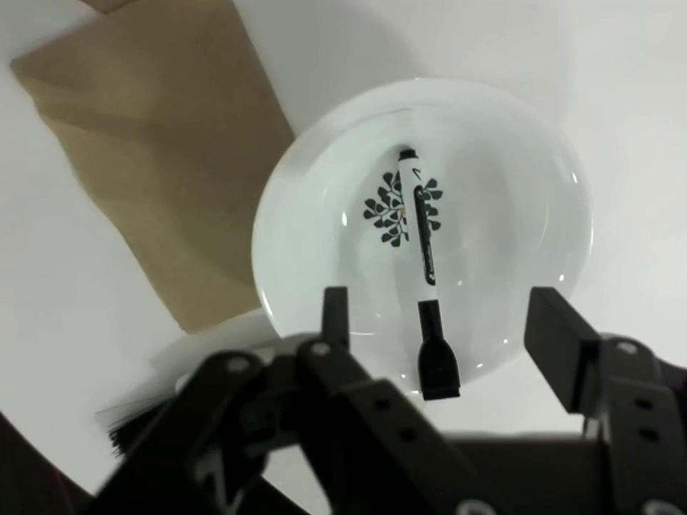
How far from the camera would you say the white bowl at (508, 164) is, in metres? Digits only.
0.24
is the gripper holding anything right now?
no, it looks empty
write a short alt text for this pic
a robot gripper's view of a white surface with a few everyday items on it, seen from above.
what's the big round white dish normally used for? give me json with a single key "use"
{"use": "holding or serving food"}
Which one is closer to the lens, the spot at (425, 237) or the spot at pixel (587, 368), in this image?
spot at pixel (587, 368)
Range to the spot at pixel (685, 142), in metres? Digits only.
0.28
